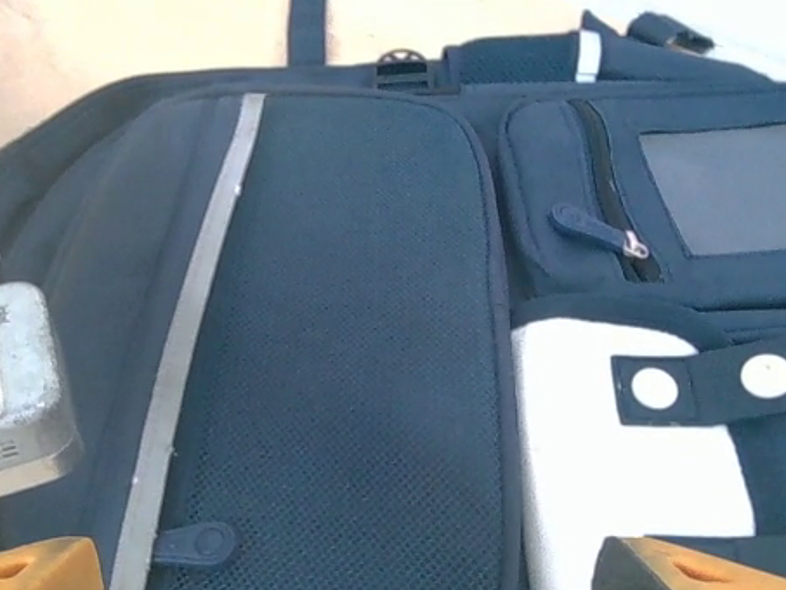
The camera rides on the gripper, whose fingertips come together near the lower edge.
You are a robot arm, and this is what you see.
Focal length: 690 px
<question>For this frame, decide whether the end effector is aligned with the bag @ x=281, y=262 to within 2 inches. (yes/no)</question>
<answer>Yes</answer>
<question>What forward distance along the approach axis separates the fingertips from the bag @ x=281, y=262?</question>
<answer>0.163 meters</answer>
